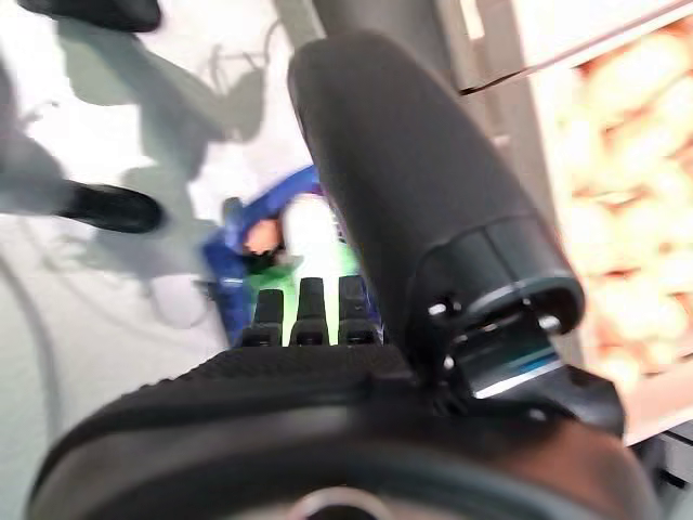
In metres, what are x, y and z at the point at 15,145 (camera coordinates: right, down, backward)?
(-0.464, -0.152, -0.458)

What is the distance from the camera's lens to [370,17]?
1.544 feet

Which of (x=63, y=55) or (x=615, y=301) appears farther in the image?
(x=63, y=55)

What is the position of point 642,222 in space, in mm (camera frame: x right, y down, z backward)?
(293, -30, -320)

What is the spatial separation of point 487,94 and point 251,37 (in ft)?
1.482

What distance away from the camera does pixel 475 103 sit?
333mm

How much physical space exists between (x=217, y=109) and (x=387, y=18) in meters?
0.307

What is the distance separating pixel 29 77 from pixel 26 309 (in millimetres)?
335

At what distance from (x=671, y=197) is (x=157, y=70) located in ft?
2.240

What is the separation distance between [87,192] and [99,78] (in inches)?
6.92

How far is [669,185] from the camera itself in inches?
12.23

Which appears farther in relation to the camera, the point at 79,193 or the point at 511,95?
the point at 79,193

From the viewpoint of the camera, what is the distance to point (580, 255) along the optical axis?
0.999ft

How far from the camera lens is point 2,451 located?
1.599 ft

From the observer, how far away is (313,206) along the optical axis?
0.417 metres

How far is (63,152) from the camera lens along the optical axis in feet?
1.579

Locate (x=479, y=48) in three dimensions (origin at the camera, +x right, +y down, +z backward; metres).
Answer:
(0.120, -0.181, -0.291)

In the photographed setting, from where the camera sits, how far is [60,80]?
0.469 metres

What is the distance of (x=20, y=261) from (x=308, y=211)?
0.438 metres

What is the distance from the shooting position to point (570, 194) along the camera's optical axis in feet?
0.965
